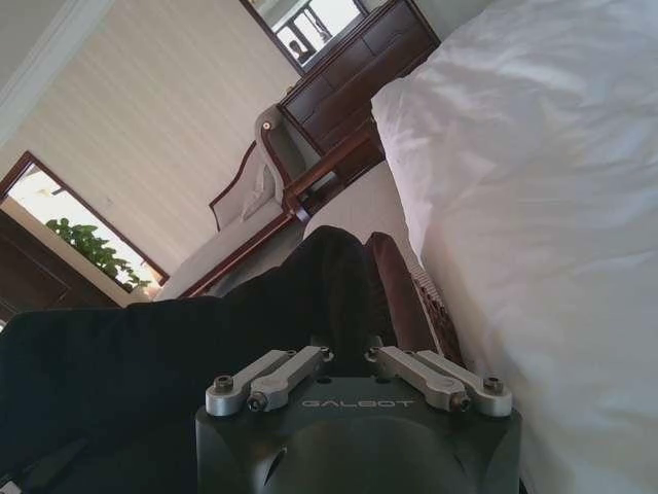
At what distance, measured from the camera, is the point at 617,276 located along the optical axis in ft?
0.800

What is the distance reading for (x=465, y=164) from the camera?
1.694 feet

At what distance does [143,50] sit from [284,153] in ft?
4.940

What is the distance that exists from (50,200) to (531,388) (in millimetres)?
4847

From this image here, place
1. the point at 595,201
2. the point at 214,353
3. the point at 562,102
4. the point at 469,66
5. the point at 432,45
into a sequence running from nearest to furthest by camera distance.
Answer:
1. the point at 214,353
2. the point at 595,201
3. the point at 562,102
4. the point at 469,66
5. the point at 432,45

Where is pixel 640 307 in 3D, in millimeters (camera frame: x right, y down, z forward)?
(173, 31, 220)

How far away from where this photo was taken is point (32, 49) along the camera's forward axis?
3.204m

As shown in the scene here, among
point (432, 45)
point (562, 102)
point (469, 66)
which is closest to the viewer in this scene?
point (562, 102)

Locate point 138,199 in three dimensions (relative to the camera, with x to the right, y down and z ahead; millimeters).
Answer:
(-1746, -481, 3782)

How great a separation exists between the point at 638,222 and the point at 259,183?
9.561 feet

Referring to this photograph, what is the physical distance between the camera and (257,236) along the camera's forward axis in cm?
312.1

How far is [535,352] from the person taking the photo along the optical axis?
0.236m

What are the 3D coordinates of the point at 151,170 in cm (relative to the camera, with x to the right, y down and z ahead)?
(-157.1, -72.9, 366.8)

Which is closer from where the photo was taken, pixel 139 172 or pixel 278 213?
pixel 278 213

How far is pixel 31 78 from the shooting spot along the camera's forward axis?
131.05 inches

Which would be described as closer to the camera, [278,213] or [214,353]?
[214,353]

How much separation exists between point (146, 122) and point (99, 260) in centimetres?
219.5

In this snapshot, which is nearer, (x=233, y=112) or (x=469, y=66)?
(x=469, y=66)

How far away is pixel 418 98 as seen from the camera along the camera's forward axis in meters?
1.032

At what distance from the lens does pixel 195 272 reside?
10.852ft

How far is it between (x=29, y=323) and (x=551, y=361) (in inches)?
12.65

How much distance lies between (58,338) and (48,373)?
23 mm

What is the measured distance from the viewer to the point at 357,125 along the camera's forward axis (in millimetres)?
2995
